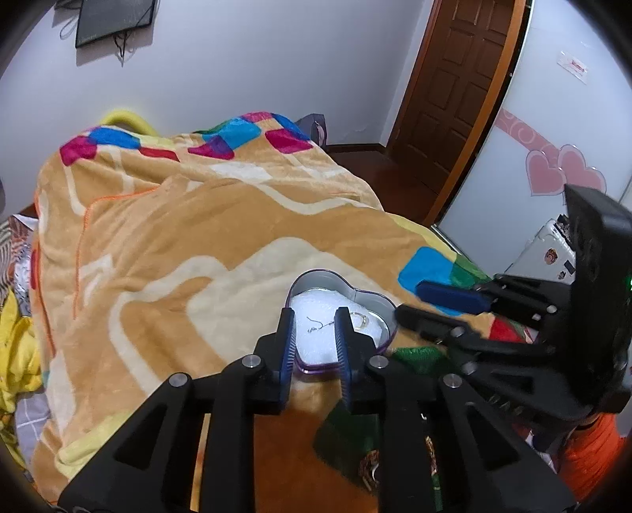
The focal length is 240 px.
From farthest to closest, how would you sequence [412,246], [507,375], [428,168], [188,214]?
[428,168], [412,246], [188,214], [507,375]

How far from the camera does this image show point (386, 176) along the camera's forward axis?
1.795m

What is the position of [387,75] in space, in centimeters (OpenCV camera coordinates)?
(57.4, -144.9, 151.5)

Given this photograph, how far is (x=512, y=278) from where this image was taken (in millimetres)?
145

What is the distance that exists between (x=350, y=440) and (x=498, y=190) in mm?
1174

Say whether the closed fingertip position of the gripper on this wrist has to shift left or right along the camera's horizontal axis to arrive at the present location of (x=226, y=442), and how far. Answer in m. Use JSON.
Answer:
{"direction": "left", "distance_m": 0.022}

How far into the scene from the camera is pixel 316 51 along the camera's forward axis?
1110 millimetres

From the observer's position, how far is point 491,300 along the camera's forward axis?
138 mm

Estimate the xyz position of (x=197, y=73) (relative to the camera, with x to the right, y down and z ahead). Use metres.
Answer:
(-0.610, -0.925, 0.867)

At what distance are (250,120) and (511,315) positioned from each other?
2.390 feet

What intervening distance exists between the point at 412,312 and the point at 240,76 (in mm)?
1422

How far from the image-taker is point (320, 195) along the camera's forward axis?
1.180 ft

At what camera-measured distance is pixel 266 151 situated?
593 mm

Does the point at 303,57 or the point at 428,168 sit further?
the point at 428,168

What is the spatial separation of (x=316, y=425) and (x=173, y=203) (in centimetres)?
27.6

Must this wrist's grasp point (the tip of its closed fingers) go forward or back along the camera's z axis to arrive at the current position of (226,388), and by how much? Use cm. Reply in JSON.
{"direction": "back", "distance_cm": 6.8}

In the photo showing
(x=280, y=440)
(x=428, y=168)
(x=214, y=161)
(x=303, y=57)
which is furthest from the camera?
(x=428, y=168)

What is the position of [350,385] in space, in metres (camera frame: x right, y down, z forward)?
(0.011, 0.042, 0.069)

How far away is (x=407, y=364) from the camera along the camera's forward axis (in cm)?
19.3

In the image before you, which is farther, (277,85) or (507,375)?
(277,85)

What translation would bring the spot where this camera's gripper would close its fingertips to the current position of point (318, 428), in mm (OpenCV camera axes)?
(2, 98, 20)

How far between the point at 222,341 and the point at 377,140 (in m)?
2.293

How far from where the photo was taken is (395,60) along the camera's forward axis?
1.412 metres

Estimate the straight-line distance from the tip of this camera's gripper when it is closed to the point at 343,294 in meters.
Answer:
0.102

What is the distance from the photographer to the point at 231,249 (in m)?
0.245

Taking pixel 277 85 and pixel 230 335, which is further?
pixel 277 85

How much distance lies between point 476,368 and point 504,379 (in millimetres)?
17
